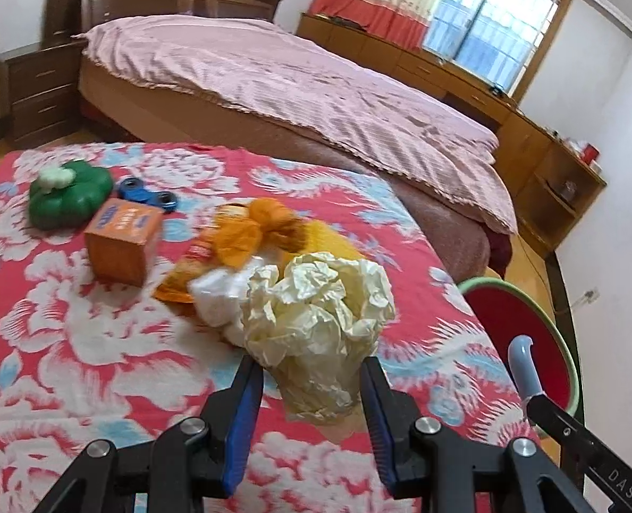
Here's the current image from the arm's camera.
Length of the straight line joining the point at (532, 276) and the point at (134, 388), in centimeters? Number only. 223.0
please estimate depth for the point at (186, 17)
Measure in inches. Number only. 59.1
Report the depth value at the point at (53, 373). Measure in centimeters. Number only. 14.8
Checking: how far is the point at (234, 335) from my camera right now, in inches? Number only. 7.9
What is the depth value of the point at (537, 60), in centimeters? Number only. 223.3
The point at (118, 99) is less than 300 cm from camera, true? Yep
